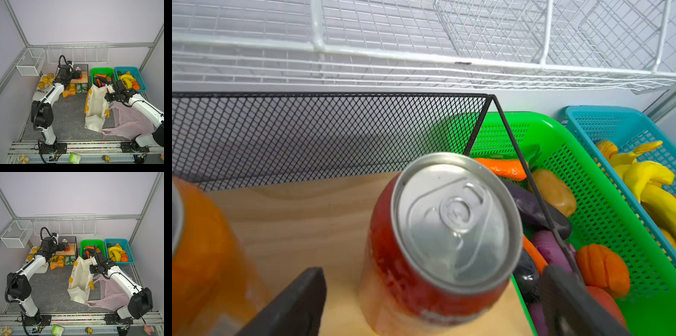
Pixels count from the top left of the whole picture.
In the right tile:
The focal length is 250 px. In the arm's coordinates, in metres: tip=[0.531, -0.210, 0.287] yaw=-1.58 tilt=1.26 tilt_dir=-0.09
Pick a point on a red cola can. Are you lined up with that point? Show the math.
Red cola can: pixel (437, 248)
Spot straight below the gripper: (424, 283)
Gap right in the picture ≈ 0.000 m
Gap up in the picture ≈ 0.006 m
Picture right, in the arm's axes = (cos(yaw), sin(yaw)) = (cos(-1.58), sin(-1.58)) = (-0.009, -1.000)
Picture up, in the arm's axes = (-sin(yaw), cos(yaw)) = (1.000, -0.009)
Move = gap right · picture right + gap up · picture up = 0.000 · (-0.009, -1.000) + 0.006 · (1.000, -0.009) = (0.006, 0.000) m
New position = tip + move = (0.531, -0.210) + (0.006, 0.000) = (0.537, -0.210) m
Distance to move = √(0.006² + 0.000²) = 0.006 m
Lined up (within 0.02 m)? 0.006 < 0.02, so yes
